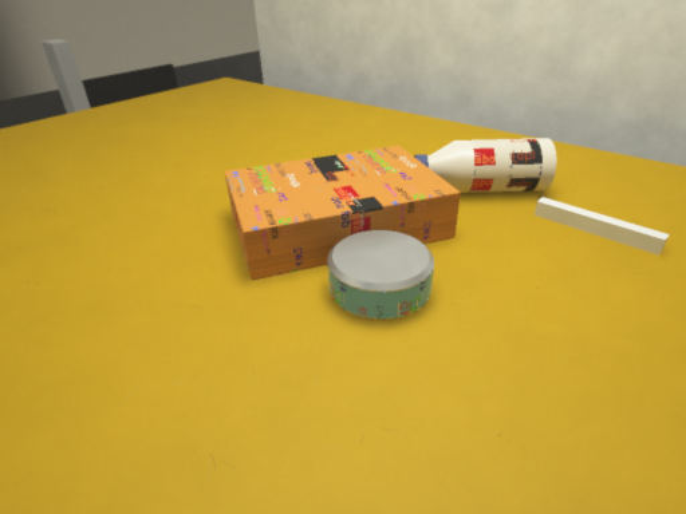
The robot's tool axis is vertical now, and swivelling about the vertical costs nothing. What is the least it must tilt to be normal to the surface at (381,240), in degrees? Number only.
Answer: 0
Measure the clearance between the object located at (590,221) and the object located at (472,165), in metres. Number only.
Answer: 0.029
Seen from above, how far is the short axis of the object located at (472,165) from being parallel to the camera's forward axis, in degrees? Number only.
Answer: 0
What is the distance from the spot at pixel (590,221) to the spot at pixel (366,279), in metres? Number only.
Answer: 0.254
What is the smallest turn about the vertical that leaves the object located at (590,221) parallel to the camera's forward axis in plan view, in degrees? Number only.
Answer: 45
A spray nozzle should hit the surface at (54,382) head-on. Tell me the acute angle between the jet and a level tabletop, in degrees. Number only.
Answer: 90
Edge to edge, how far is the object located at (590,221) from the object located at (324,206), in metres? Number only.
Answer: 0.102
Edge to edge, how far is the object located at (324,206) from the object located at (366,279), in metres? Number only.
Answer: 0.007
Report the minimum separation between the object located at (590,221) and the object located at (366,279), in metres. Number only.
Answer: 0.169
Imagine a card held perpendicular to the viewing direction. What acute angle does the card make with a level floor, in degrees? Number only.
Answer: 57
